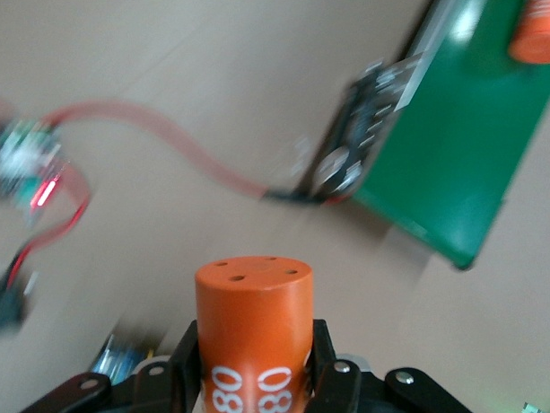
Between the orange numbered cylinder @ <253, 320> and the belt @ <458, 139>, the one closer to the camera is the orange numbered cylinder.
Between the spot at <199, 397> and the small circuit board @ <27, 162>, the one closer to the camera is the spot at <199, 397>.
Between the spot at <187, 171> and the spot at <413, 374>, the one closer to the camera is the spot at <413, 374>.
Between the spot at <62, 337> and the spot at <301, 111>, the one closer to the camera is the spot at <62, 337>.
